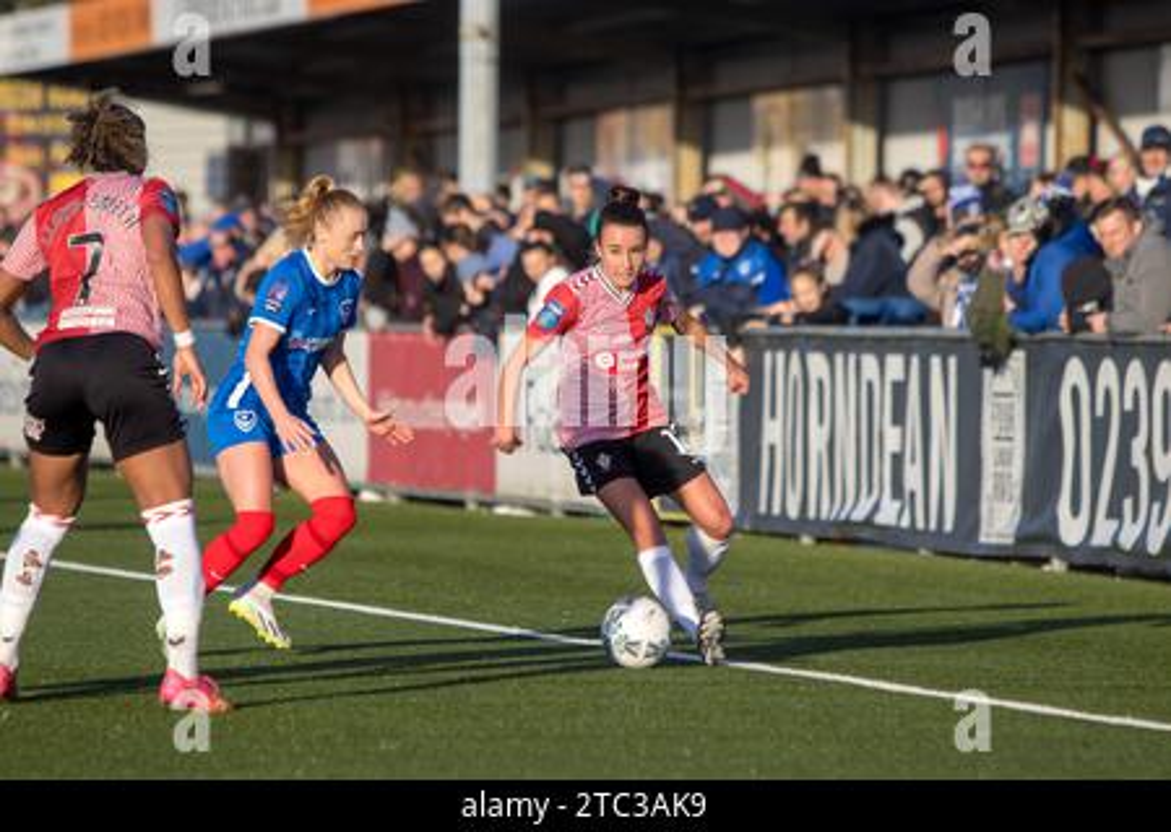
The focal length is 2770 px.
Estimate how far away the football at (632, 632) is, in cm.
1146.9
